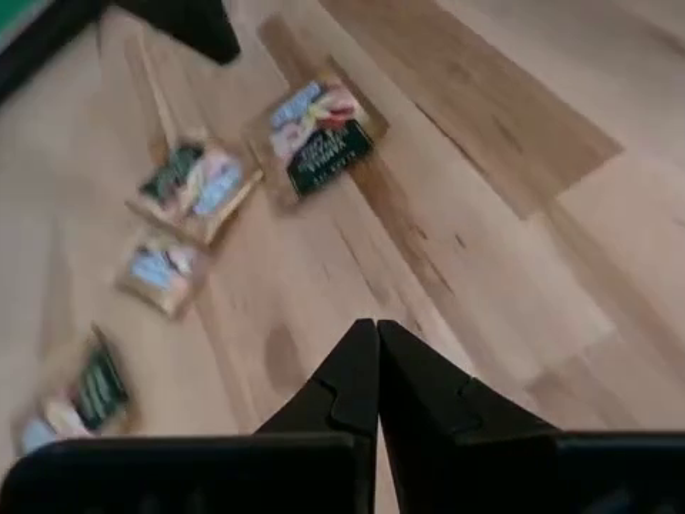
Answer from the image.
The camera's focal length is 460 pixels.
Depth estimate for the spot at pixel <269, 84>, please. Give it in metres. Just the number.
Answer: 0.279
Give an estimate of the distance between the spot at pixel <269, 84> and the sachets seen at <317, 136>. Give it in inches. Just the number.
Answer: 2.8
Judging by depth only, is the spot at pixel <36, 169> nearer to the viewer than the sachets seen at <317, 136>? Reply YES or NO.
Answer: NO
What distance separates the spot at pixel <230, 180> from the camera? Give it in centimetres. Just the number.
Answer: 25.0
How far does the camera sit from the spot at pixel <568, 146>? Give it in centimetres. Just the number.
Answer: 17.6
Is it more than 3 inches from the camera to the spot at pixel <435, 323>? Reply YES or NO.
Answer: YES
